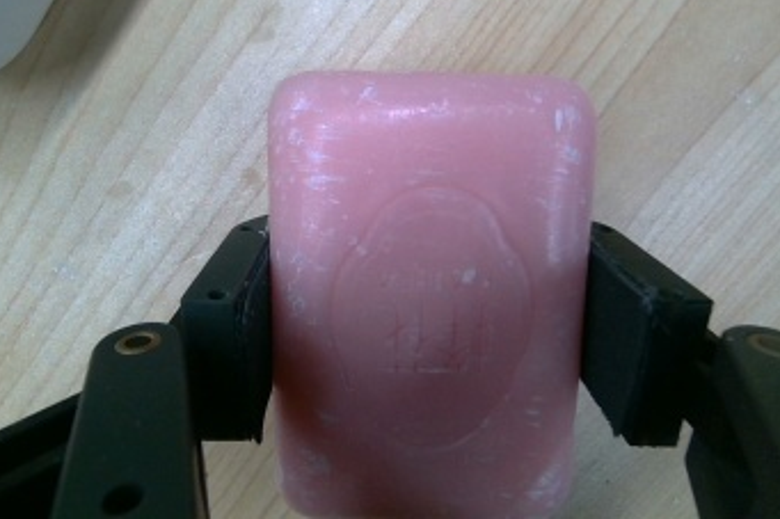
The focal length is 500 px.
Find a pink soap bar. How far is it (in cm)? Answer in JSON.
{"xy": [433, 165], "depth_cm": 6.6}
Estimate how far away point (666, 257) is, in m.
0.11
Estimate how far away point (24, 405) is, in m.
0.11
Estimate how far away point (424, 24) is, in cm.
9.8
